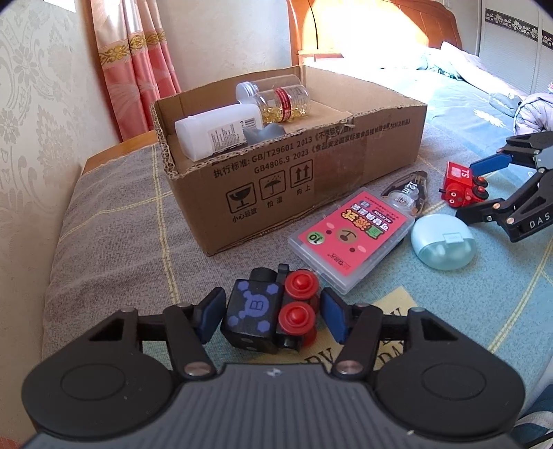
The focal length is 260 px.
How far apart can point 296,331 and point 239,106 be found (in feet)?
0.76

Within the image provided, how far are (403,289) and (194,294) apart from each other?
0.15 metres

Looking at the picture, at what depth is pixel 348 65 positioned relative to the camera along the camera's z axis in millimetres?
1067

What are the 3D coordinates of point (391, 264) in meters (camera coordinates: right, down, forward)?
(0.087, 0.024, 0.176)

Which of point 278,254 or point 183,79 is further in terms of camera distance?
point 183,79

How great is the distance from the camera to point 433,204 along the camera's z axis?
0.707 feet

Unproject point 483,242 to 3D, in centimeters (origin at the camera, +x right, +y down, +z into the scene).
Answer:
(19.2, 1.0, 17.7)

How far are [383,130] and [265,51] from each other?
1.39 meters

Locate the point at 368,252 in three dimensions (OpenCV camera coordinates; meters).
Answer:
(0.063, 0.014, 0.161)

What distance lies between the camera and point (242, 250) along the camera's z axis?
0.20 meters

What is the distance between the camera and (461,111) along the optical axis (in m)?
0.67

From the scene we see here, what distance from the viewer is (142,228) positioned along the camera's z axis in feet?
0.72

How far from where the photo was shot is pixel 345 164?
199 millimetres

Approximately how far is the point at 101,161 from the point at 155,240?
253mm

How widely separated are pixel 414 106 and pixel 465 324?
0.19m

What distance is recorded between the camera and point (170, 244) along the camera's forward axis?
0.675 feet

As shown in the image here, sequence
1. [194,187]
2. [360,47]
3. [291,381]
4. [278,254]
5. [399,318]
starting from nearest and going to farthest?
[291,381] < [399,318] < [194,187] < [278,254] < [360,47]

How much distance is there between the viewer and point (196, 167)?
14.1cm

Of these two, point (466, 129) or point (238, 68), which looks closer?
point (466, 129)

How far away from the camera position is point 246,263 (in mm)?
189

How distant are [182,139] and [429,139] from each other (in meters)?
0.33

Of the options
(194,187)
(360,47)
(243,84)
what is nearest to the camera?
(194,187)

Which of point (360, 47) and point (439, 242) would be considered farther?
point (360, 47)
